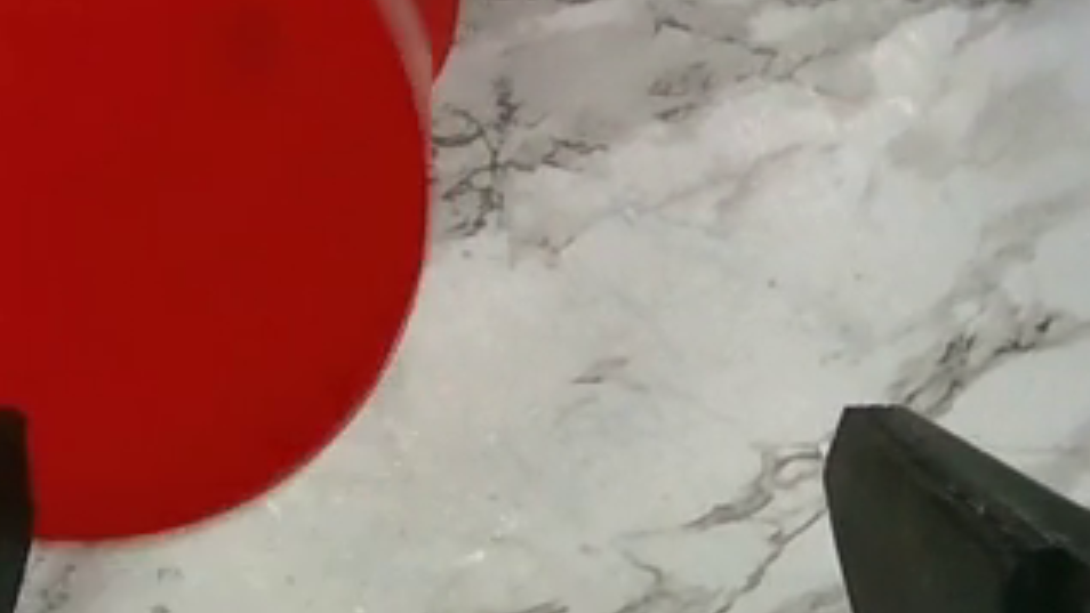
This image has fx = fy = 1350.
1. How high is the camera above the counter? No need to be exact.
approx. 0.30 m
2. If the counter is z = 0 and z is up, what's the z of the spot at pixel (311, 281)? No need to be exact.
approx. 0.16 m
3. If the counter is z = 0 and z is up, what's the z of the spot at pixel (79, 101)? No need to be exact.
approx. 0.16 m
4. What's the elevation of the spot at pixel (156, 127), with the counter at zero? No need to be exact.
approx. 0.16 m
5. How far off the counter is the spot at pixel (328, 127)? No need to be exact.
approx. 0.16 m
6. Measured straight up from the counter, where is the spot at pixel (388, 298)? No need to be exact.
approx. 0.17 m
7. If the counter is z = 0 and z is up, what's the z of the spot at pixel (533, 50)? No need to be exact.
approx. 0.00 m
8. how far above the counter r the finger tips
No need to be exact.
approx. 0.16 m
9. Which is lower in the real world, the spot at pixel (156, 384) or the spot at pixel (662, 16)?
the spot at pixel (662, 16)
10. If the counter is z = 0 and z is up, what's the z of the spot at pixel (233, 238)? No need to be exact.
approx. 0.16 m
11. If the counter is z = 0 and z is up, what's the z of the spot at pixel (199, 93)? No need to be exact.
approx. 0.16 m
